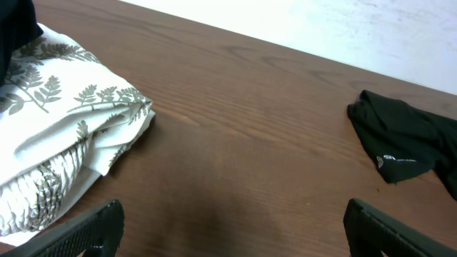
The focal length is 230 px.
sideways and up-down TCP shift to the black fabric located at [19, 28] - Left: 14.3 centimetres, up: 6.4 centimetres.
the black garment located at [407, 135] side relative to gripper (left/right) - Right.
camera depth of the black garment located at [407, 135] - 34.7 centimetres.
